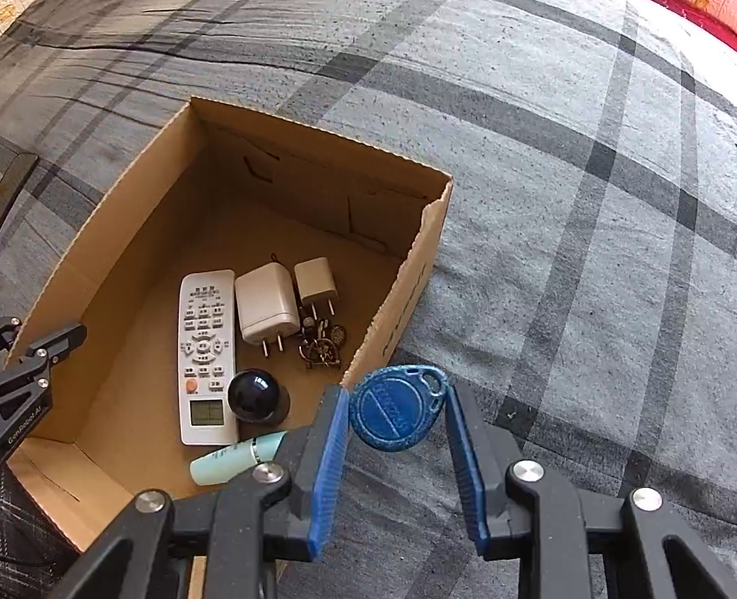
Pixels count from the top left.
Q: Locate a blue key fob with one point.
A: x=396, y=418
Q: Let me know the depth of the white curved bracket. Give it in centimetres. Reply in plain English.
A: I don't see a white curved bracket.
